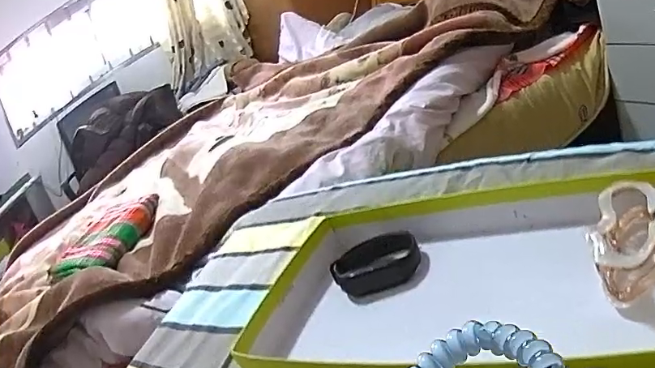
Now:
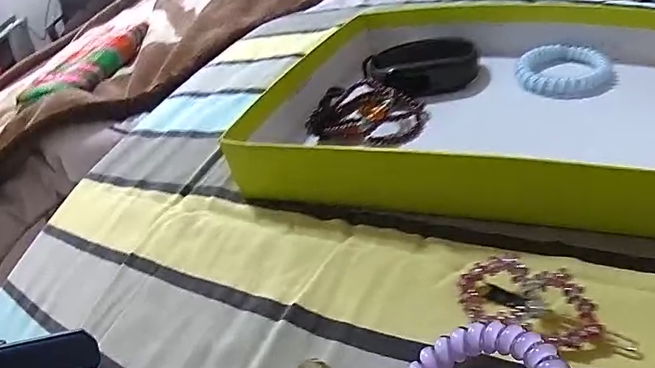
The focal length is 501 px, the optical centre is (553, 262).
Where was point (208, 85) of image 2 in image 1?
[218, 279]
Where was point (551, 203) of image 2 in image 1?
out of view
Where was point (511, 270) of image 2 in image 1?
out of view
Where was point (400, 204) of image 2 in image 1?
out of view
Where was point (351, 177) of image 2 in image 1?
out of view
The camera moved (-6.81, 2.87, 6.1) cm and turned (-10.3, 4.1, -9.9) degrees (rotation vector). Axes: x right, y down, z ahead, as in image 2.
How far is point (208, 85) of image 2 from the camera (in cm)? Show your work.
In image 1: (218, 279)
Lens distortion: too large to triangulate
Depth by eye ≈ 31.0 cm
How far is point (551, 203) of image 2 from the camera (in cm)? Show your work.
In image 1: out of view, so can't triangulate
Depth by eye ≈ 17.5 cm
